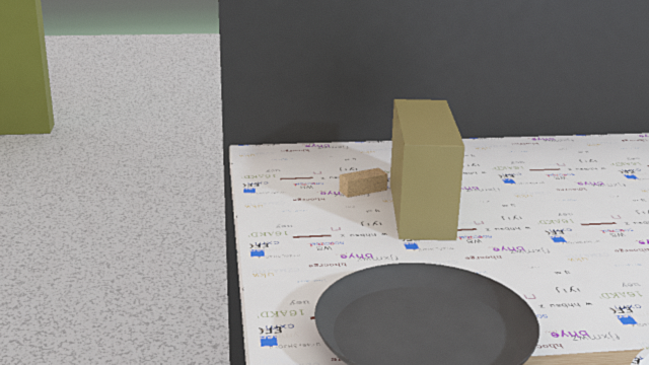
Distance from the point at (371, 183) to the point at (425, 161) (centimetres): 17.0
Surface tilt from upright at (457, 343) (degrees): 90
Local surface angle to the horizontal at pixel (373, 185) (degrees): 90
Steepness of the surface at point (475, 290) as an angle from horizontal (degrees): 37
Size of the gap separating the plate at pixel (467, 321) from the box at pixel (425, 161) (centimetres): 10.4
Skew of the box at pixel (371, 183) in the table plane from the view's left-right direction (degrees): 26
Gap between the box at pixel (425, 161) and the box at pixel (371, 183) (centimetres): 0.5
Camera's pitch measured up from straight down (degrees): 67
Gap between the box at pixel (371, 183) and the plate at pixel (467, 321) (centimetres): 23.1
